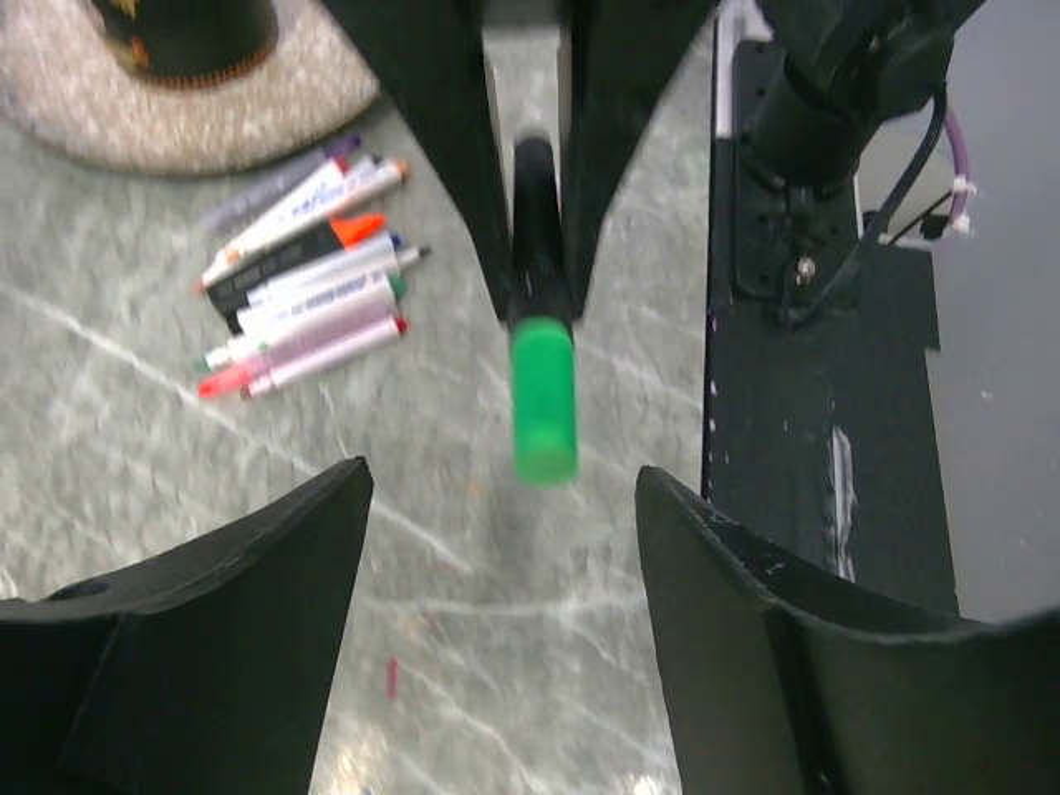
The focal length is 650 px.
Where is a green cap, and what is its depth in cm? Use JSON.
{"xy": [542, 346], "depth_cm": 15.3}
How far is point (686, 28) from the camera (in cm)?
10.6
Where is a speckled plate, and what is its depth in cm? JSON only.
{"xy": [68, 91], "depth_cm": 38.5}
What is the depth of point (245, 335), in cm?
32.4
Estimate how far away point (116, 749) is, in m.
0.064
